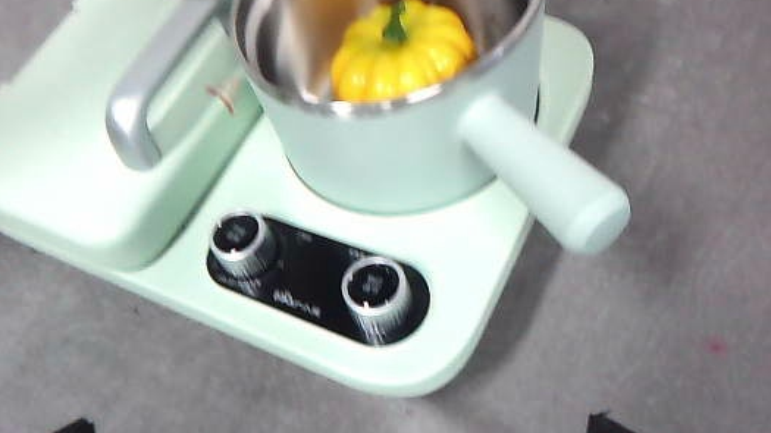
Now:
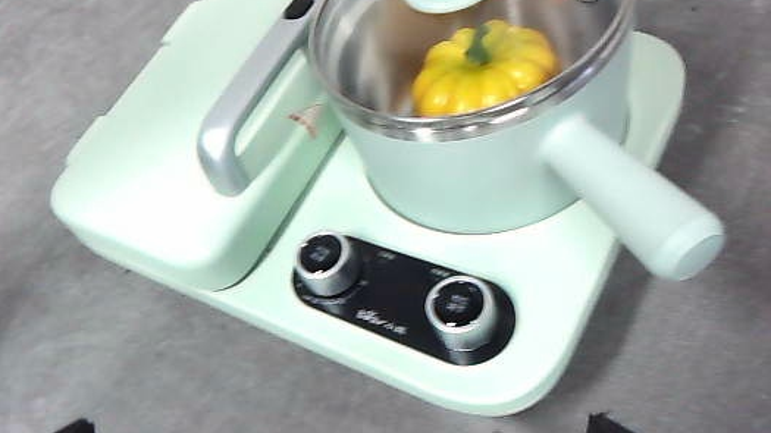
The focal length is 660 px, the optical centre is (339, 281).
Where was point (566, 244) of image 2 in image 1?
[478, 227]
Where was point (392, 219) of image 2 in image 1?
[310, 199]
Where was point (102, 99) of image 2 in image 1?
[7, 65]
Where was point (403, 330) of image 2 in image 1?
[318, 312]
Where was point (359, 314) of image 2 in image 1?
[275, 296]
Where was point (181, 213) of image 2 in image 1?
[87, 189]
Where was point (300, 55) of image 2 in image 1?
[217, 24]
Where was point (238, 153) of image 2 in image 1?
[151, 126]
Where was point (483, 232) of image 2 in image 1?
[399, 214]
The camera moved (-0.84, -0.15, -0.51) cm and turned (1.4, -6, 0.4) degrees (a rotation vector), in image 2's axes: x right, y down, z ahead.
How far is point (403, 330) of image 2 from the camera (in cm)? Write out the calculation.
Same point in image 1: (318, 312)
Lens distortion: small
Corrected for the turn = (318, 312) rotated by (-1.4, 6, -0.4) degrees = (388, 328)
Disparity in x = 388 − 403 = -15 px
Pixels from centre = 388 − 339 = 49 px
Depth = (focal length × move right − pixels from centre × move ahead) ÷ disparity = (660 × (-0.84) − 49 × (-0.51)) ÷ (-15) = (-554.4 − (-24.99)) ÷ (-15) = -529.41 ÷ (-15) = 35.3 cm
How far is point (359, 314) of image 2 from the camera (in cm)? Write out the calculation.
Same point in image 1: (275, 296)
Lens distortion: small
Corrected for the turn = (275, 296) rotated by (-1.4, 6, -0.4) degrees = (344, 312)
Disparity in x = 344 − 359 = -15 px
Pixels from centre = 344 − 339 = 5 px
Depth = (focal length × move right − pixels from centre × move ahead) ÷ disparity = (660 × (-0.84) − 5 × (-0.51)) ÷ (-15) = (-554.4 − (-2.55)) ÷ (-15) = -551.85 ÷ (-15) = 36.8 cm
